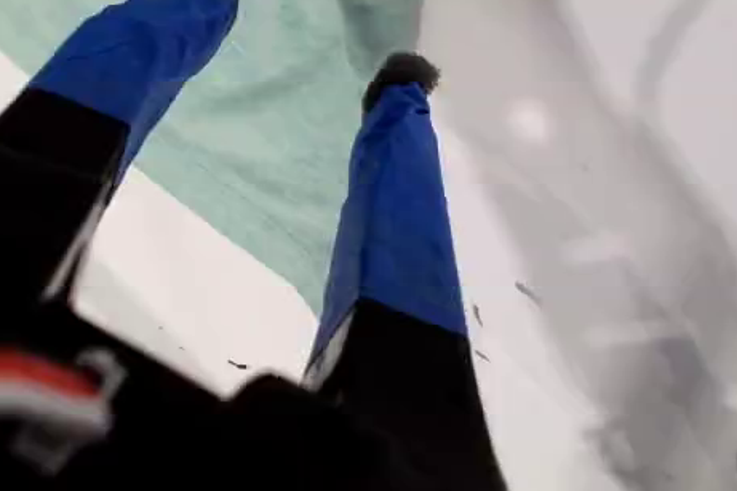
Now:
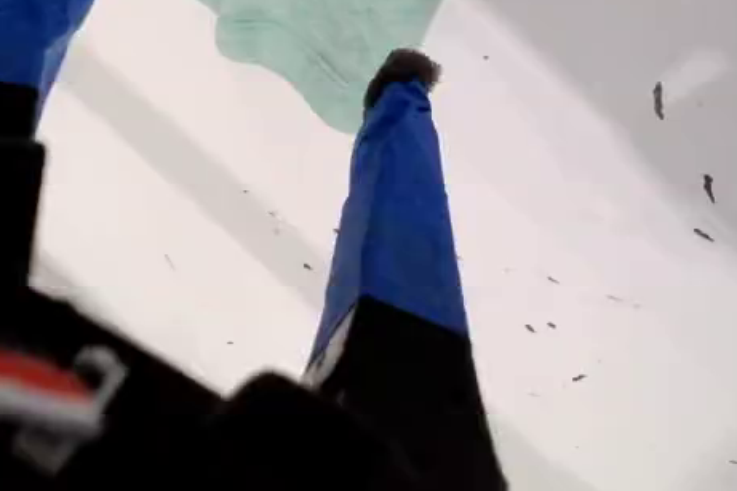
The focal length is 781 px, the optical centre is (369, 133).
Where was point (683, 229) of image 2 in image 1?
hidden
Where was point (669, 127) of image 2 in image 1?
hidden
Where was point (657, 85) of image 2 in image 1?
hidden
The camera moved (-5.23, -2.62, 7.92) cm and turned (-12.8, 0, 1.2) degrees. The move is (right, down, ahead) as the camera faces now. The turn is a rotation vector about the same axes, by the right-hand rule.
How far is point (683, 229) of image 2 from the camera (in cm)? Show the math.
Same point in image 1: hidden, so can't triangulate
Depth ≈ 21.6 cm
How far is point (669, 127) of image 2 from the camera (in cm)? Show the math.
Same point in image 1: hidden, so can't triangulate
Depth ≈ 20.1 cm
